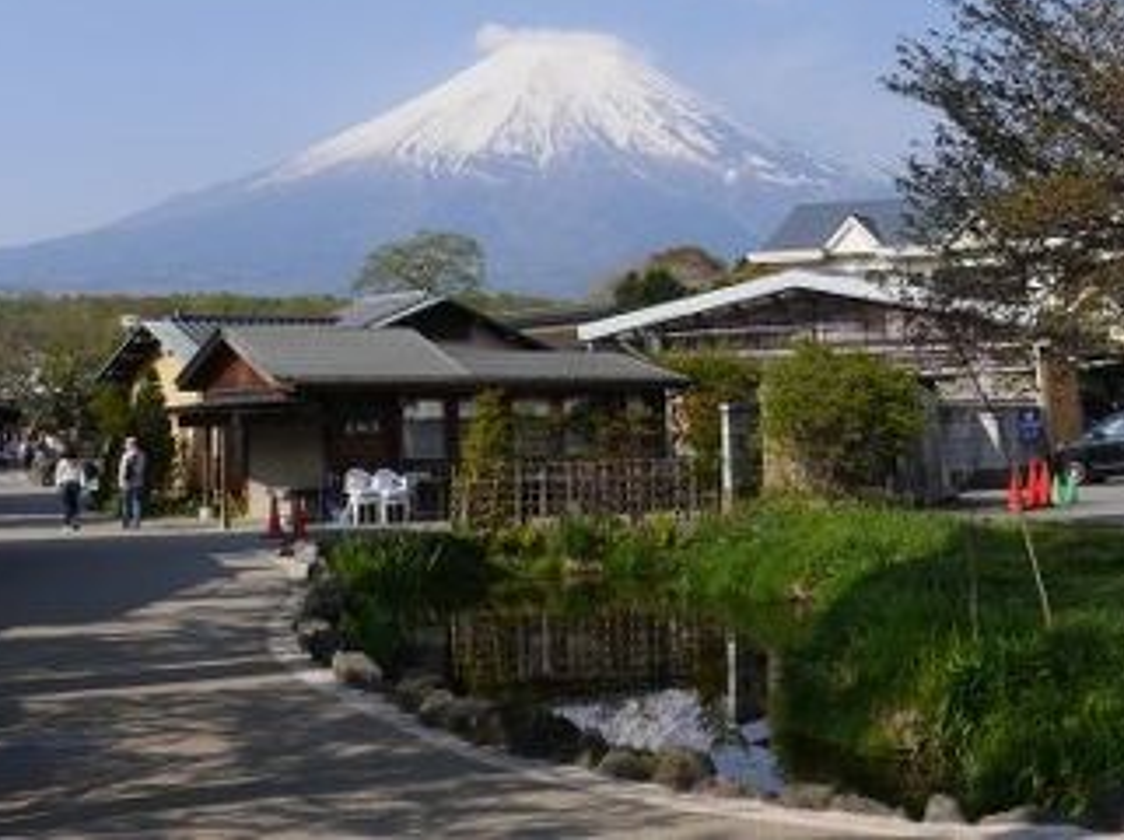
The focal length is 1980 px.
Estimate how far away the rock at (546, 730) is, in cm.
1025.0
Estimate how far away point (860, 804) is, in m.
8.79
